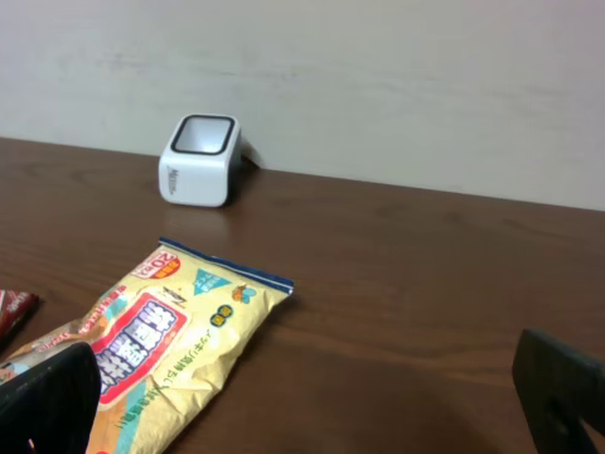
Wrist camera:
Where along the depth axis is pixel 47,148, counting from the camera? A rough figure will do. ~67cm
